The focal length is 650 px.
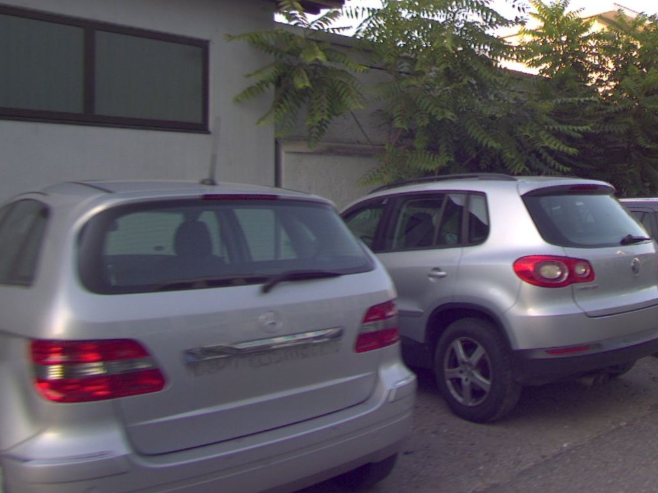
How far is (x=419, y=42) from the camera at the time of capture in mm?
8521

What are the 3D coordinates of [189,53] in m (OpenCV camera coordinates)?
(-1.52, -2.06, 7.35)

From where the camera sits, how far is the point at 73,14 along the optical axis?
21.7 ft

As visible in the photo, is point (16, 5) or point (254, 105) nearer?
point (16, 5)

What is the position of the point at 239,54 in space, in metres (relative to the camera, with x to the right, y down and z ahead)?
(-1.02, -2.15, 7.63)

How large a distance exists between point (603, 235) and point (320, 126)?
16.3 ft

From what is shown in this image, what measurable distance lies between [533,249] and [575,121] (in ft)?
20.9

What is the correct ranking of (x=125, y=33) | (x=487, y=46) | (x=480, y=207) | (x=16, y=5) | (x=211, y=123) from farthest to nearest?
(x=487, y=46) > (x=211, y=123) > (x=125, y=33) > (x=16, y=5) > (x=480, y=207)

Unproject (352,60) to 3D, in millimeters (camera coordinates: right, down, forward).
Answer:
(295, -2217, 7942)

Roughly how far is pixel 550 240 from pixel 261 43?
15.5ft

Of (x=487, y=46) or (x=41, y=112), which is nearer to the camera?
(x=41, y=112)

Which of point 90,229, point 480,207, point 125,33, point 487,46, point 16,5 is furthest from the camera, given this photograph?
point 487,46

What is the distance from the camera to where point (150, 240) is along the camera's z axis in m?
2.61

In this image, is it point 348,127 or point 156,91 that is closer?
point 156,91

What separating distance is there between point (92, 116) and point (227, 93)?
147 cm

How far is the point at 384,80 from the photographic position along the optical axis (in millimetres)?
9108

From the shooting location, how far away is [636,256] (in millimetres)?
4250

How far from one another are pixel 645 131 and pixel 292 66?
5779 millimetres

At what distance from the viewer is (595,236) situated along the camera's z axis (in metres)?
4.11

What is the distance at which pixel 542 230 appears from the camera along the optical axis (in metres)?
4.07

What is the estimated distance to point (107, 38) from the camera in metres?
6.80

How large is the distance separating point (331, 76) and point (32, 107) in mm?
3522

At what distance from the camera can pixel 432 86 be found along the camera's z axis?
824cm
